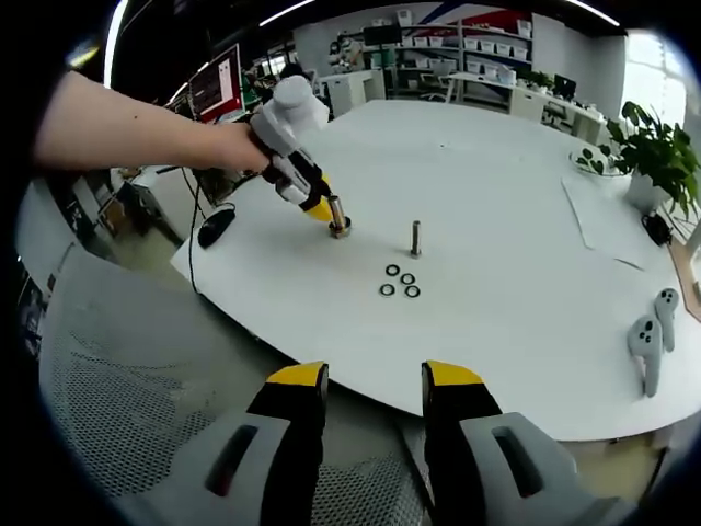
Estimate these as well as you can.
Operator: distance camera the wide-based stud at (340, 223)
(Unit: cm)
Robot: 34.7 cm.
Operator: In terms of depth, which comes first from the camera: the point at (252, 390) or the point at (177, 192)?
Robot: The point at (252, 390).
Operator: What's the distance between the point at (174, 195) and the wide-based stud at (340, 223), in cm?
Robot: 213.1 cm.
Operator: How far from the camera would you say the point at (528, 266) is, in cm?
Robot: 27.5 cm.
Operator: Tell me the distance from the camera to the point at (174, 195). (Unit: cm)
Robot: 151.2 cm.
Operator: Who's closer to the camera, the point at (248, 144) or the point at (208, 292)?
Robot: The point at (248, 144).
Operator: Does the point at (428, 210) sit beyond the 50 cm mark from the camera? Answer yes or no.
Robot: No.
